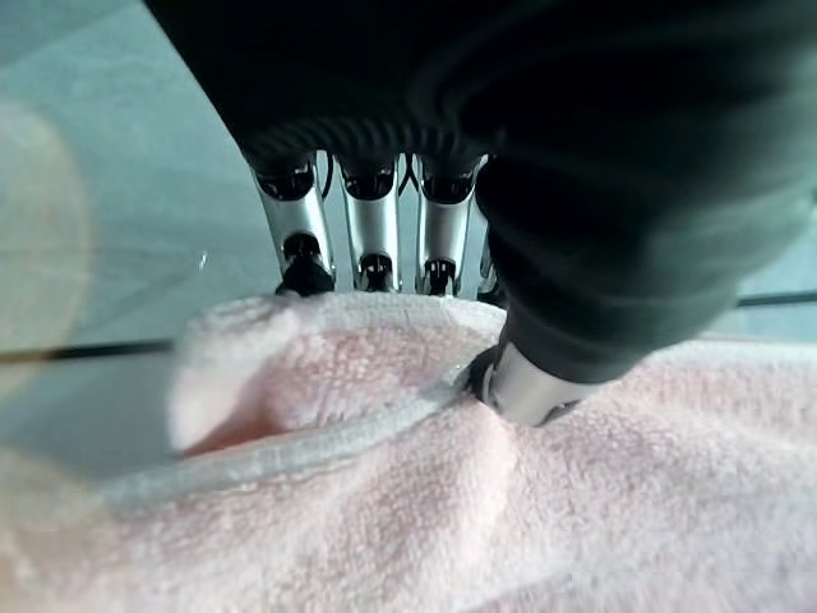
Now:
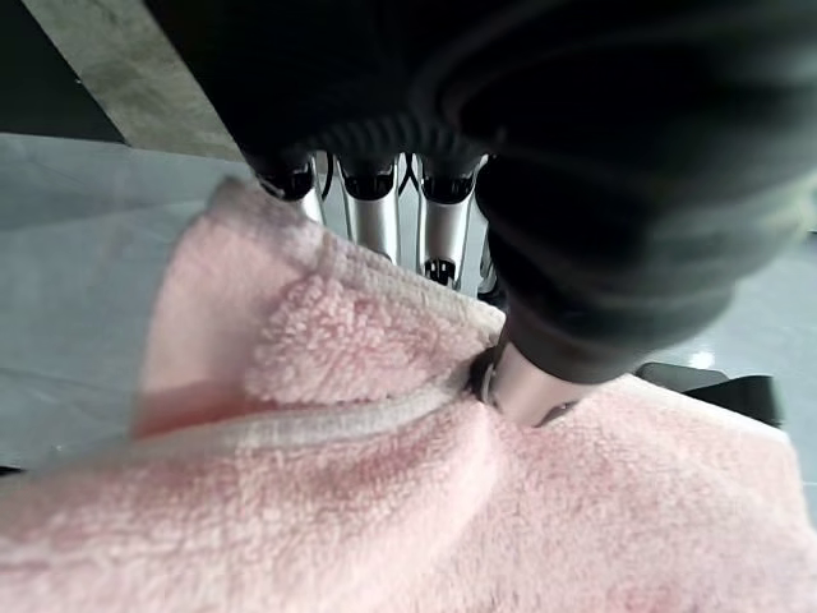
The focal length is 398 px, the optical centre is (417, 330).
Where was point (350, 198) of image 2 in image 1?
on the gripper
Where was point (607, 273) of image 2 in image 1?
on the gripper
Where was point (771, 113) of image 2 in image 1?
on the gripper
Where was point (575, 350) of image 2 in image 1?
on the gripper
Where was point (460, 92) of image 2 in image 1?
on the gripper
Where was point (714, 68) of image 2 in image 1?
on the gripper
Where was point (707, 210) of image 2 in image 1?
on the gripper
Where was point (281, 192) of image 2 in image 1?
on the gripper
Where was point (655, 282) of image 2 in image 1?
on the gripper
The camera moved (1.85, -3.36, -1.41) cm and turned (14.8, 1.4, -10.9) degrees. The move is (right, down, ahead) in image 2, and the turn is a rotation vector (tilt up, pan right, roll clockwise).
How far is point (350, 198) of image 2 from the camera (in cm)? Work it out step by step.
Match in image 1: it moves with the camera, so can't triangulate
Depth by eye ≈ 12.3 cm
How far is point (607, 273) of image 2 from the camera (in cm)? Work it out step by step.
Match in image 1: it moves with the camera, so can't triangulate
Depth by eye ≈ 5.9 cm
